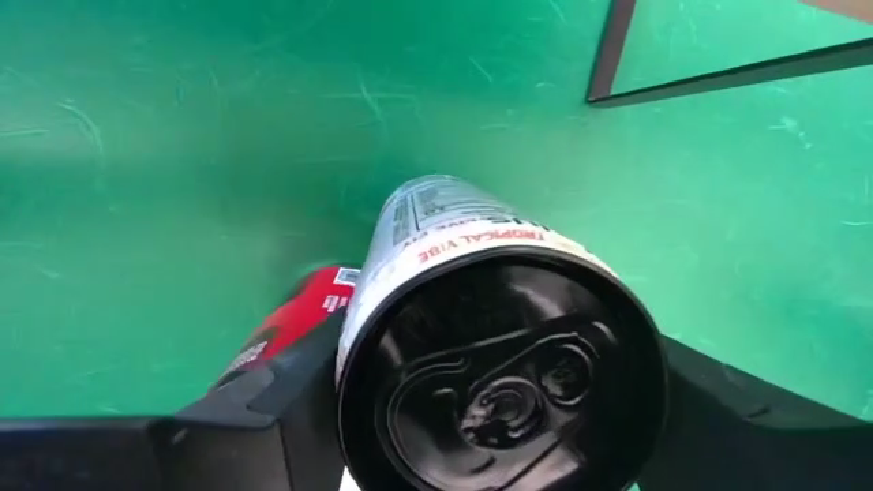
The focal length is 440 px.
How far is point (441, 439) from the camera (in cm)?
7.7
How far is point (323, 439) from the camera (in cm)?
7.4
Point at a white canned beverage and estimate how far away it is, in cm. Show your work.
Position in the image: (501, 379)
Opposite edges: (343, 333), (656, 333)
Apparent span = 656 − 343 = 313 px
Real span ≈ 5.3 cm
Depth = focal length × real span / apparent span = 440 × 5.3 / 313 = 7.5 cm
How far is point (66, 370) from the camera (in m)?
0.219
